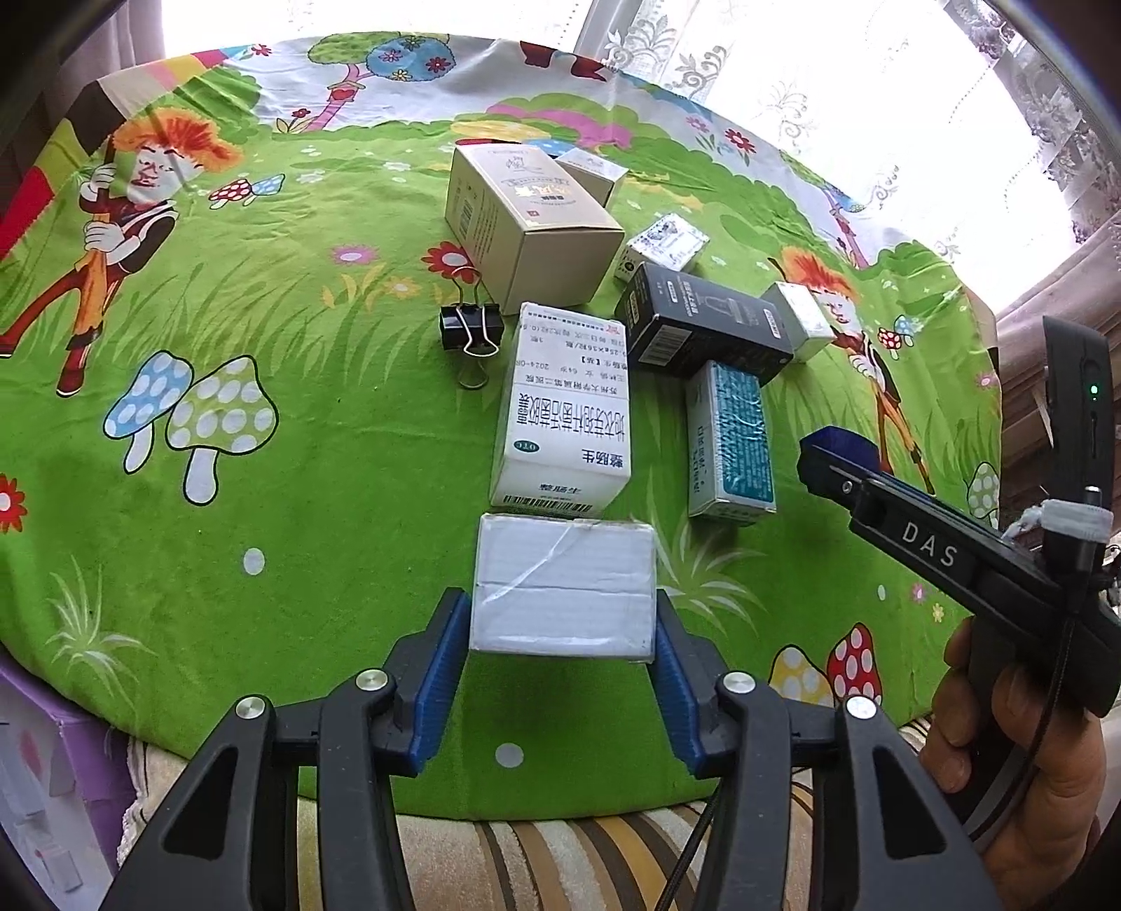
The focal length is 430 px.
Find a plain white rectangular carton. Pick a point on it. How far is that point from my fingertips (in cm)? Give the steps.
Where the fingertips would meet: at (552, 597), depth ≈ 13.1 cm
Plain white rectangular carton: at (565, 586), depth ≈ 10.0 cm
Forward = object depth - fingertip depth = 10.0 - 13.1 = -3.1 cm
Right of the fingertips ≈ 0.3 cm
Down from the fingertips ≈ -1.1 cm
Straight-line distance = √(forward² + right² + down²) = √((-3.1)² + 0.3² + (-1.1)²) = 3.3 cm
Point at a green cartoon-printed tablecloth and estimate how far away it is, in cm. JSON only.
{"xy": [281, 491], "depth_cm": 13.7}
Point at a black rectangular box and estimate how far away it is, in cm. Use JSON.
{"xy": [708, 330], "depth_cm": 17.4}
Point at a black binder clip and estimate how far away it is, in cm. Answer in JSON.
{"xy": [471, 335], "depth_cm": 16.4}
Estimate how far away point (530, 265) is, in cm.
16.7
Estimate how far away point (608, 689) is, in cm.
14.5
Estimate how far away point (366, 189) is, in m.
0.212
